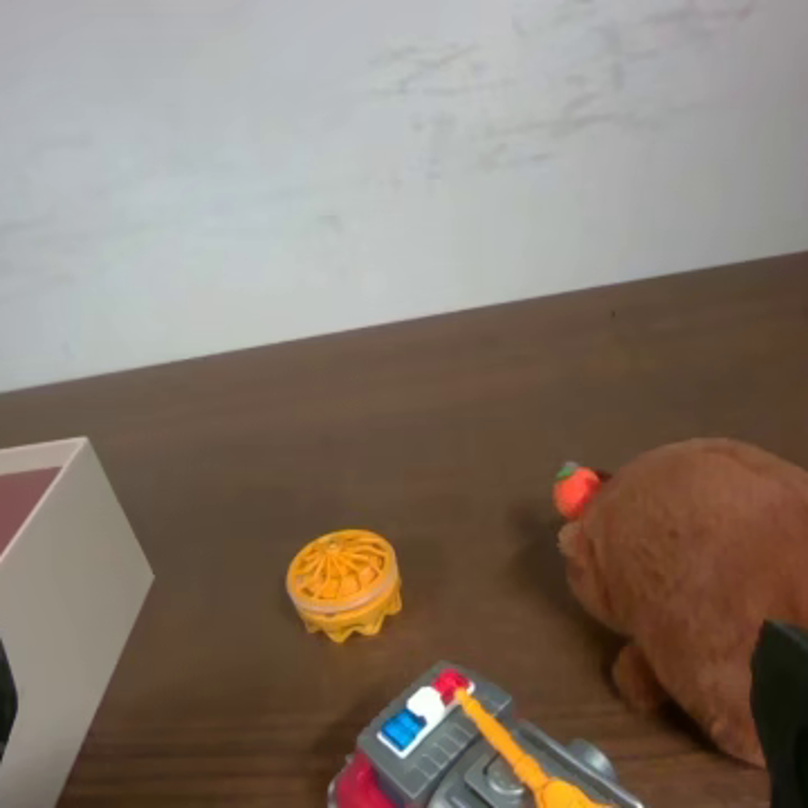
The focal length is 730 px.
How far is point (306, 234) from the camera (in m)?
0.60
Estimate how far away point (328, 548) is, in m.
0.34
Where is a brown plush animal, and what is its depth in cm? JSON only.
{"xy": [714, 542], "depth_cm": 23.1}
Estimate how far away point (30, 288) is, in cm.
63.2
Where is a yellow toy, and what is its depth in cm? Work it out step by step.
Pixel: (346, 586)
Endpoints: (291, 597), (399, 573)
Size in the image = √((399 - 291)² + (597 - 573)²) = 111 px
True size ≈ 4.9 cm
Depth = focal length × true size / size in the image = 730 × 4.9 / 111 = 32.2 cm
